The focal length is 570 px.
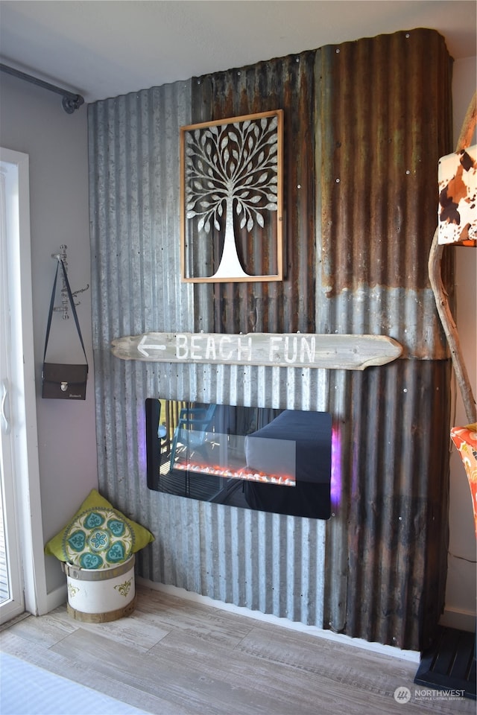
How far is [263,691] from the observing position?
2246mm

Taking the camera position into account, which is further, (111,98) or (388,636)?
(111,98)

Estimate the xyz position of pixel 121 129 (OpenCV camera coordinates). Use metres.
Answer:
(-0.59, -1.16, 2.88)

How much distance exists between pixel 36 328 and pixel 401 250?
1724mm

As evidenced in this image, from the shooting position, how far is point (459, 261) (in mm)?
2484

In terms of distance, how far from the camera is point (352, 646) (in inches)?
99.4

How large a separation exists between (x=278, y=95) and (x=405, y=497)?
1.81 metres

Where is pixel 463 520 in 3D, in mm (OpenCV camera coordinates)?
(1020, 740, 2570)

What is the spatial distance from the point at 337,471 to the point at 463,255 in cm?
109

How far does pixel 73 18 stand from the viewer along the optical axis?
83.2 inches

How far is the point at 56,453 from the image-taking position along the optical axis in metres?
2.87

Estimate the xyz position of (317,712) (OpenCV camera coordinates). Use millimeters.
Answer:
(297, 1328, 2125)

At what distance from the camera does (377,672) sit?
2.35m

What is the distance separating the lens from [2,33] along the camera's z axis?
7.25 feet

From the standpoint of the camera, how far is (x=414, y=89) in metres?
2.22

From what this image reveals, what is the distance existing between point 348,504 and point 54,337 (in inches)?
64.1

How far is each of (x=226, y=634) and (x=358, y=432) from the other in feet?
3.73

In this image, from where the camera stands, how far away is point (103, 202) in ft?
9.77

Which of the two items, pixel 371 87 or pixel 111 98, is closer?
pixel 371 87

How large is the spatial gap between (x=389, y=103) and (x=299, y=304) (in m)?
0.88

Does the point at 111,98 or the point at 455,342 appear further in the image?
the point at 111,98
